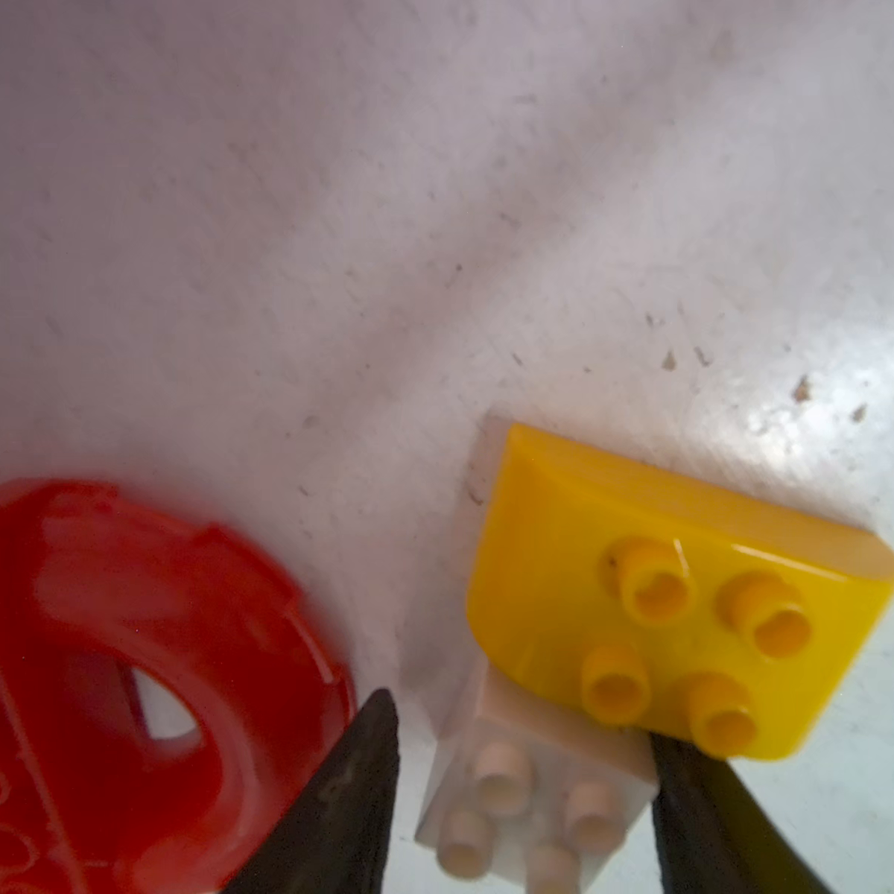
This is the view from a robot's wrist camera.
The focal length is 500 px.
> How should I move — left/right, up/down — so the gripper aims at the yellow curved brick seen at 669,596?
Approximately 2.0 cm right and 4.1 cm up.
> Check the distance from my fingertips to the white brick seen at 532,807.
Around 2.0 cm, I'd say.
